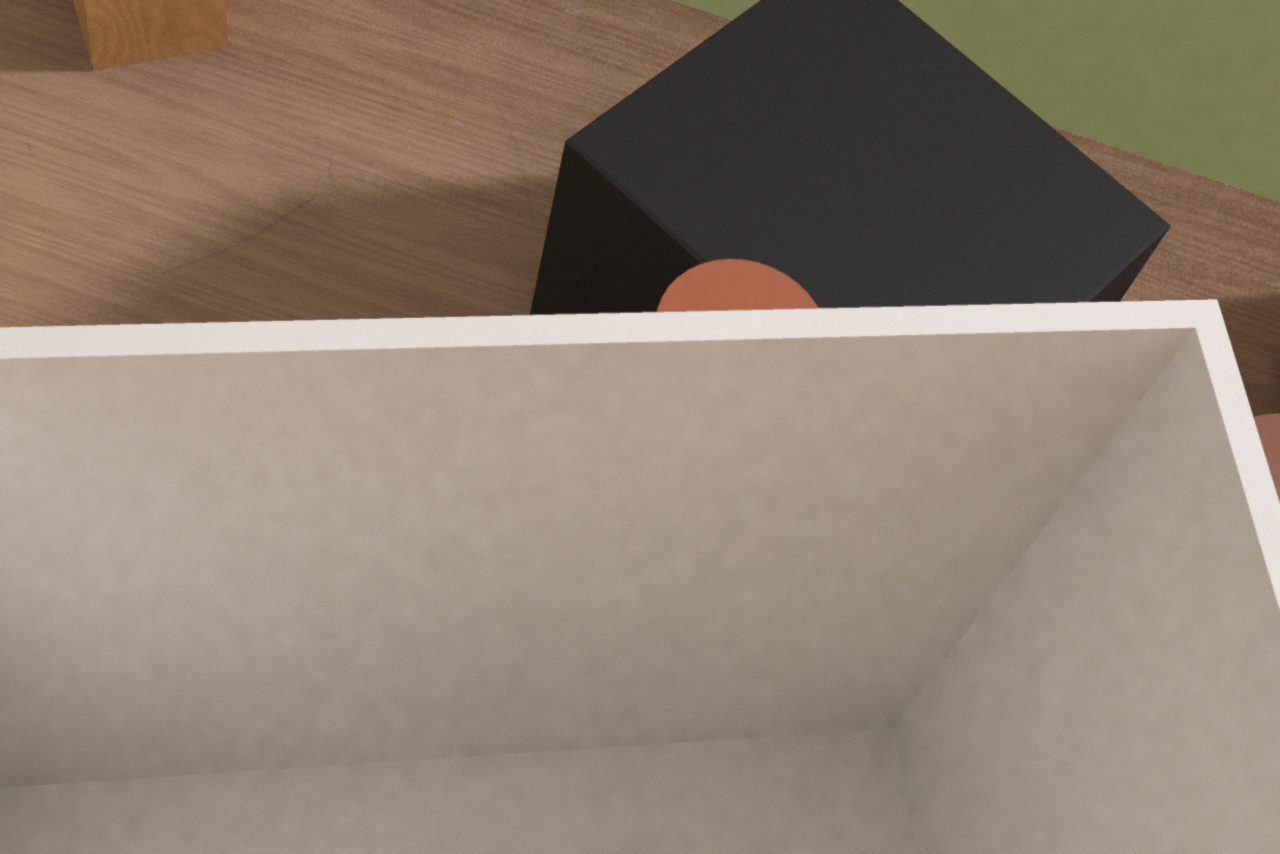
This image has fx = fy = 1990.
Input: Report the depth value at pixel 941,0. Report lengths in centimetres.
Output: 86.0
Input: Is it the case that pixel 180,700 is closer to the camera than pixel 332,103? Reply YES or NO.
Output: YES
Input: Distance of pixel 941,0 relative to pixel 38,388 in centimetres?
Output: 65.5
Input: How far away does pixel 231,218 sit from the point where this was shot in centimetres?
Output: 47.6
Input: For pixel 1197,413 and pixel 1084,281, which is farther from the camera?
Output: pixel 1084,281
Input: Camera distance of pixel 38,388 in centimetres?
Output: 26.6
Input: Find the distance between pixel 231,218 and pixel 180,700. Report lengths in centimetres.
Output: 14.7
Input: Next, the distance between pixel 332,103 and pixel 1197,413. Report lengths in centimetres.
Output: 27.1
